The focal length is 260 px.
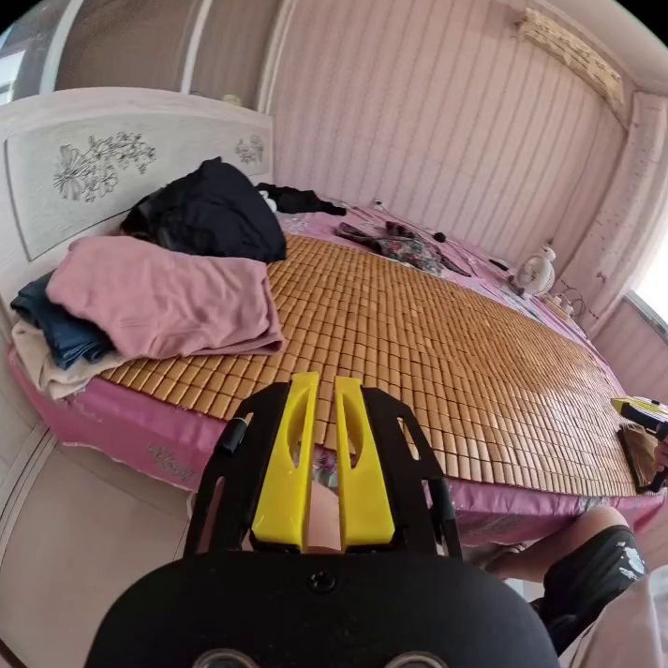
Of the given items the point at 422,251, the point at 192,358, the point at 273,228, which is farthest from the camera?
the point at 422,251

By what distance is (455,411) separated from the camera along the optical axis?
48.2cm

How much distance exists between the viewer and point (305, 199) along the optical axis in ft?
5.23

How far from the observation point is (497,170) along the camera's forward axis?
1.73 meters

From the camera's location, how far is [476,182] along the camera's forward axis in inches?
72.17

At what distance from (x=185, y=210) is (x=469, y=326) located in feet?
3.05

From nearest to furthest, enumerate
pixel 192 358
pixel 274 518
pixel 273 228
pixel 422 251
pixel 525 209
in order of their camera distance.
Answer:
pixel 274 518 < pixel 192 358 < pixel 273 228 < pixel 422 251 < pixel 525 209

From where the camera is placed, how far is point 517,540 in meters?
0.41

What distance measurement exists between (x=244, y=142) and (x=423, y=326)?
66.00 inches

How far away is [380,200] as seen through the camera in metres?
2.07

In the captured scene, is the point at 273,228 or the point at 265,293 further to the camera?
the point at 273,228

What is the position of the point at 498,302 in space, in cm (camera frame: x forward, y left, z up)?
(112.3, -78.5, 17.4)

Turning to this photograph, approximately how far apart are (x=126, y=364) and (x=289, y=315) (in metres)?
0.36

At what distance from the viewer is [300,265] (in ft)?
2.78

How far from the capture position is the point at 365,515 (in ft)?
0.19

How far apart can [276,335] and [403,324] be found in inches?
14.02

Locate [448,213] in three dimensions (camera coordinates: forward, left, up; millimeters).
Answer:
(2025, -958, 1050)

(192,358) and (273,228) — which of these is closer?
(192,358)

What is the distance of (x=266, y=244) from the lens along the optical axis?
2.692 ft

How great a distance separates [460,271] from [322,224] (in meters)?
0.76

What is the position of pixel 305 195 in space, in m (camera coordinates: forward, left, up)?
(1.642, 0.183, 0.927)

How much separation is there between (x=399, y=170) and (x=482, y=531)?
230.9cm
